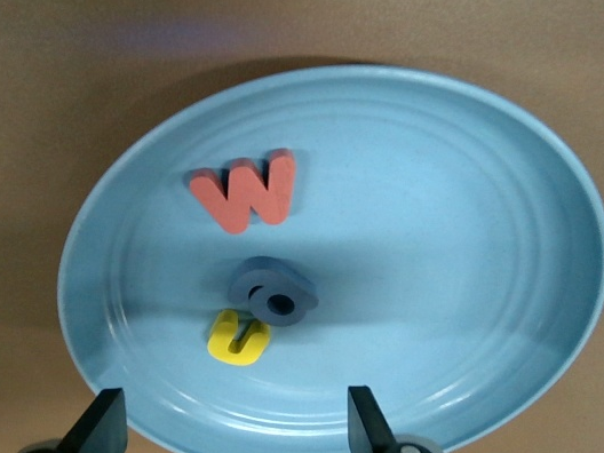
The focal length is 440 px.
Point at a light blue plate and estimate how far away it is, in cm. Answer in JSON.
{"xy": [445, 229], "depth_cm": 16.6}
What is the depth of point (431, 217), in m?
0.164
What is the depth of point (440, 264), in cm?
17.5
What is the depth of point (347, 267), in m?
0.176
